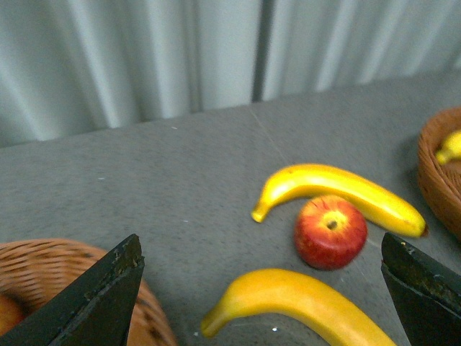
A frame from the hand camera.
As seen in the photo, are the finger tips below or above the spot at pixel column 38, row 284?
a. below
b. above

b.

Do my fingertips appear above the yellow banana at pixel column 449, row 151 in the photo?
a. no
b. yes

a.

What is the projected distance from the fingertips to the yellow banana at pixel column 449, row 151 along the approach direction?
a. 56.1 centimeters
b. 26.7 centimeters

b.

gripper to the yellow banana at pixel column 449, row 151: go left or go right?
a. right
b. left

a.

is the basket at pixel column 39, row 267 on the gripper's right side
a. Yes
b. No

b.

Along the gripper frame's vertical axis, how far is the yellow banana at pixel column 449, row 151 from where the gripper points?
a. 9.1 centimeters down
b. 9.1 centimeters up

a.

